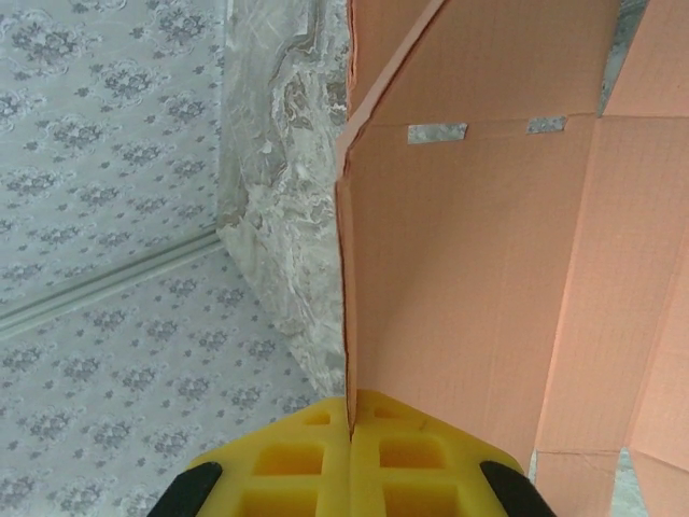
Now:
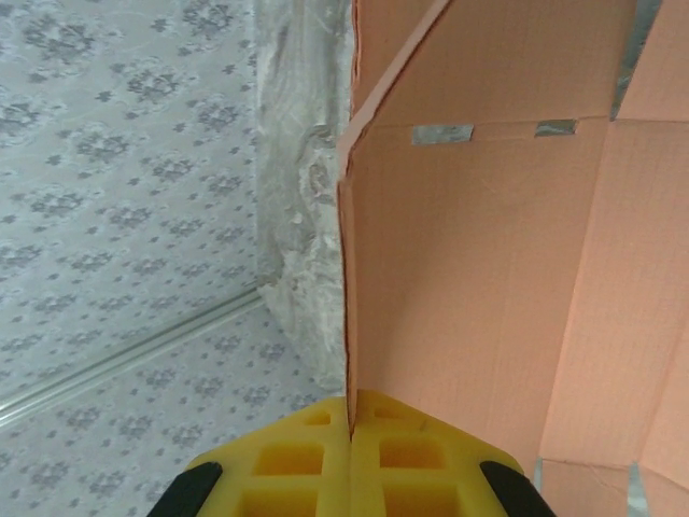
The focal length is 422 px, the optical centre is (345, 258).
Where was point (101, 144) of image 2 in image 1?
[42, 39]
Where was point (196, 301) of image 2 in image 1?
[150, 240]
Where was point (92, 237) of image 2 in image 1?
[32, 154]
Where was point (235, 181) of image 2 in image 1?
[197, 107]
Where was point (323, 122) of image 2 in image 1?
[305, 31]
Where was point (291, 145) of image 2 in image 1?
[265, 62]
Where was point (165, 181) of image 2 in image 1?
[119, 96]
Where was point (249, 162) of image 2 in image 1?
[214, 86]
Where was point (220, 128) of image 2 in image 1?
[183, 41]
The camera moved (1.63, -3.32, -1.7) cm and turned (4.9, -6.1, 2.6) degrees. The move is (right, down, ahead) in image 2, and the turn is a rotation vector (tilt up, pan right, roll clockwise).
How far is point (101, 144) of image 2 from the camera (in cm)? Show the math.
Same point in image 1: (42, 39)
Lens distortion: small
Corrected for the turn = (42, 39) rotated by (-4.9, 6.1, -2.6) degrees = (107, 107)
Parallax in y = 107 − 144 = -37 px
Pixels from centre = 107 − 258 = -151 px
Depth = (focal length × move down − pixels from centre × move ahead) ÷ parallax = (422 × (-3.32) − (-151) × (-1.7)) ÷ (-37) = (-1401.04 − 256.7) ÷ (-37) = -1657.74 ÷ (-37) = 44.8 cm
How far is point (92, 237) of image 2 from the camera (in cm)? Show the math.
Same point in image 1: (32, 154)
Lens distortion: small
Corrected for the turn = (32, 154) rotated by (-4.9, 6.1, -2.6) degrees = (98, 209)
Parallax in y = 209 − 237 = -28 px
Pixels from centre = 209 − 258 = -49 px
Depth = (focal length × move down − pixels from centre × move ahead) ÷ parallax = (422 × (-3.32) − (-49) × (-1.7)) ÷ (-28) = (-1401.04 − 83.3) ÷ (-28) = -1484.34 ÷ (-28) = 53.0 cm
